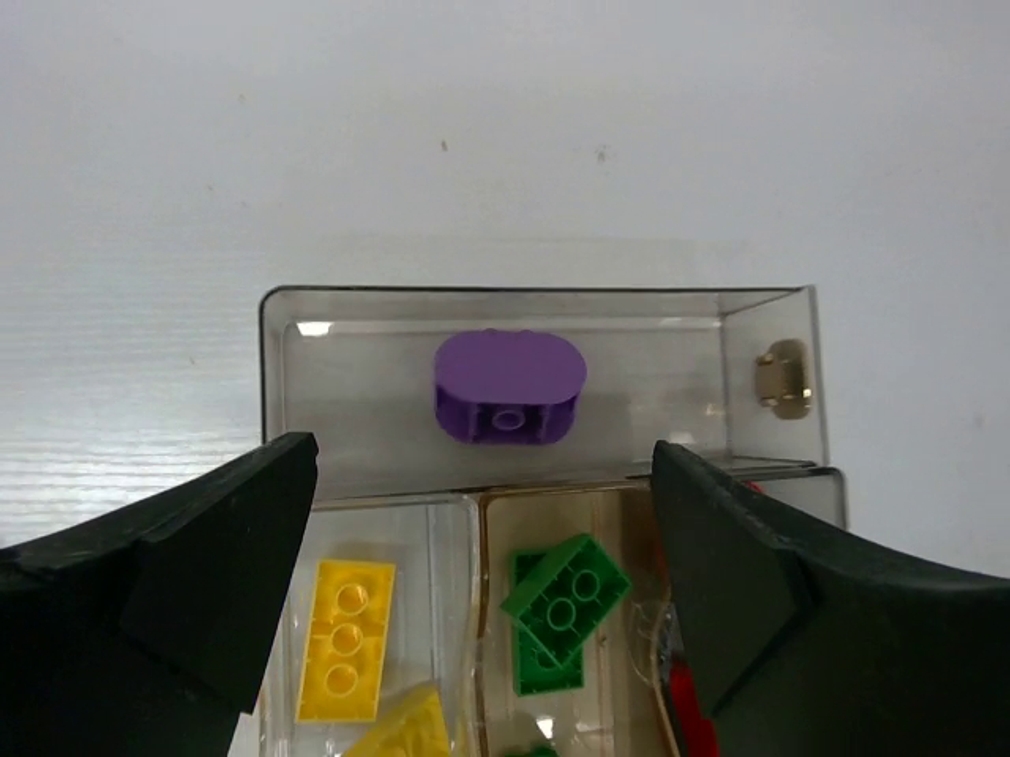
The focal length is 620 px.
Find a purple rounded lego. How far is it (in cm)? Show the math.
Position in the image: (507, 385)
Edge pixels: (508, 442), (511, 331)
Size in the image = √((511 - 508)² + (442 - 331)²) = 111 px
True size ≈ 4.8 cm
Distance = focal length × true size / size in the image = 620 × 4.8 / 111 = 26.8 cm
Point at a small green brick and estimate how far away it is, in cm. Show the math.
Position in the image: (576, 584)
Edge pixels: (529, 635), (608, 556)
Size in the image = √((608 - 529)² + (635 - 556)²) = 112 px
True size ≈ 4.7 cm
Distance = focal length × true size / size in the image = 620 × 4.7 / 112 = 26.0 cm
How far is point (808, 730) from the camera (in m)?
0.074
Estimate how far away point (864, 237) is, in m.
0.355
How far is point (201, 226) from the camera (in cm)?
26.8
